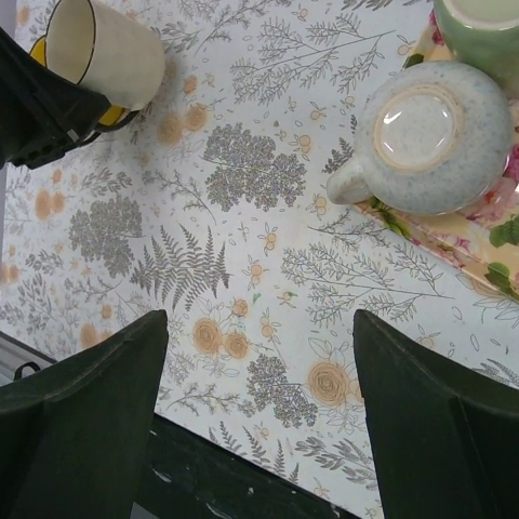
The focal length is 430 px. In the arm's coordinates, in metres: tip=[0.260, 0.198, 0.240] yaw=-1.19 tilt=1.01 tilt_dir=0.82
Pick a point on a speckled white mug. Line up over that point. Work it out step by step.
Speckled white mug: at (434, 130)
Going straight down, the gripper lands at: (423, 287)
Gap right in the picture: about 0.030 m
Gap up in the picture: about 0.096 m
Picture right, in the arm's axes = (cos(yaw), sin(yaw)) = (cos(-1.19), sin(-1.19)) = (0.372, -0.928)
Picture up, in the arm's axes = (-sin(yaw), cos(yaw)) = (0.928, 0.372)
Move = gap right * picture right + gap up * picture up = 0.030 * (0.372, -0.928) + 0.096 * (0.928, 0.372) = (0.100, 0.008) m
Target = tip + move = (0.260, 0.198) + (0.100, 0.008) = (0.360, 0.206) m
Length of the move = sqrt(0.100^2 + 0.008^2) = 0.100 m
Already lined up (within 0.02 m)? 0.100 >= 0.02, so no
